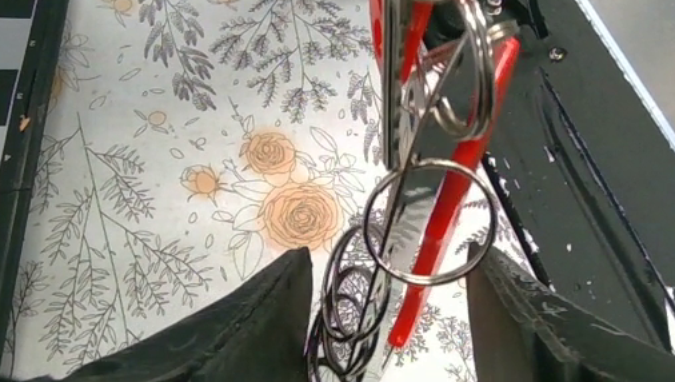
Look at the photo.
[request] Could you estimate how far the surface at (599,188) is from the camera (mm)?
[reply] It's about 320mm away.
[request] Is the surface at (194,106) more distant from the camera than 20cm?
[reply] Yes
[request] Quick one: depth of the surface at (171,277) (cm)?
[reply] Approximately 28cm.
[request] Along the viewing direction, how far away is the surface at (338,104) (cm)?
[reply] About 34cm from the camera.
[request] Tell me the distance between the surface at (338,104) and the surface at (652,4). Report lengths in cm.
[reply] About 26cm, straight-line.
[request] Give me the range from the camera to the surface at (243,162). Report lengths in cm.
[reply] It's about 31cm away.
